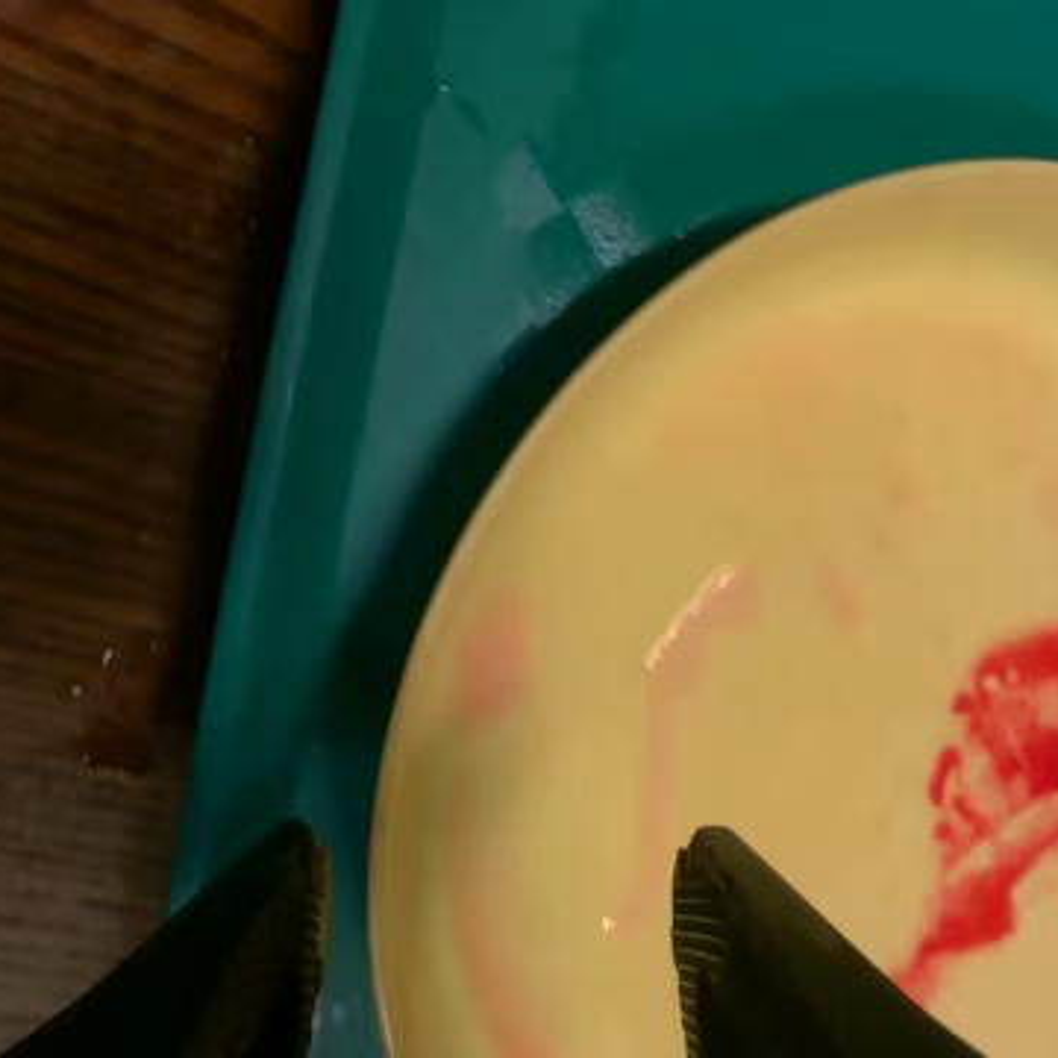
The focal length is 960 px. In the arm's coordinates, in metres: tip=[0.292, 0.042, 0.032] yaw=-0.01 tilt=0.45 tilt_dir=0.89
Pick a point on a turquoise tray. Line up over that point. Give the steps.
Turquoise tray: pixel (562, 136)
Going straight down, the gripper lands at: (422, 758)
Offset right in the image ~ 0.021 m
Offset up in the image ~ 0.083 m
Image right, in the arm's axes = (cos(yaw), sin(yaw)) = (cos(-0.01), sin(-0.01)) = (1.000, -0.010)
Image up, in the arm's axes = (-sin(yaw), cos(yaw)) = (0.010, 1.000)
Move = offset right * image right + offset up * image up = 0.021 * (1.000, -0.010) + 0.083 * (0.010, 1.000) = (0.022, 0.083) m
Target = tip + move = (0.292, 0.042) + (0.022, 0.083) = (0.314, 0.125) m
Length of the move = sqrt(0.022**2 + 0.083**2) = 0.086 m
Lined up before the move (within 0.02 m)? 0.086 >= 0.02, so no
